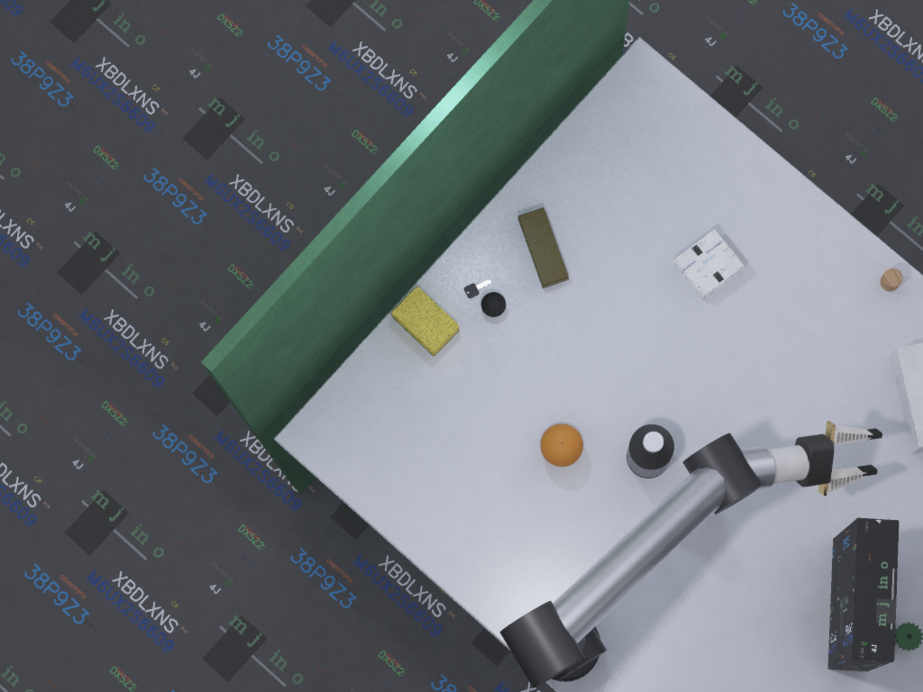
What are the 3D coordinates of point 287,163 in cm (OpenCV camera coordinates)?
(-34.0, -35.6, 494.2)

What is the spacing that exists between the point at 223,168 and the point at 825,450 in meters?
1.636

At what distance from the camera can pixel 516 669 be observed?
15.610 ft

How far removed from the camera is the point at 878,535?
362.5 cm

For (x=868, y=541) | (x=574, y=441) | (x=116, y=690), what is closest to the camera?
(x=868, y=541)

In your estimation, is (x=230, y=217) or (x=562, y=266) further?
(x=230, y=217)

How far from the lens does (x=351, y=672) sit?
4764 millimetres

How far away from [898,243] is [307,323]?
157.2cm

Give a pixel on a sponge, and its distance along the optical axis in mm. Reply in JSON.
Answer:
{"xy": [425, 321], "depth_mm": 3960}

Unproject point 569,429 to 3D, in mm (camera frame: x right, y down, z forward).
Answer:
(166, 129, 3912)

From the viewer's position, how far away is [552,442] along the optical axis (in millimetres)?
3902

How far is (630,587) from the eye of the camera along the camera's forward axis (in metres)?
3.555

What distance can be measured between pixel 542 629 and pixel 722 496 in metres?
0.390

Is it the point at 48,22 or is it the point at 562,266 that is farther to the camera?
the point at 48,22

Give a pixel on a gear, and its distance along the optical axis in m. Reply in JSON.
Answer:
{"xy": [911, 632], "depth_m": 3.879}

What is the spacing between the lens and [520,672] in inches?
187.26

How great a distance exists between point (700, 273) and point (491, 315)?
0.334 meters

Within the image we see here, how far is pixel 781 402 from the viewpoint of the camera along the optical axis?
13.007 ft

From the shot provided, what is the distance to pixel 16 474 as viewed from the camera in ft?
15.903
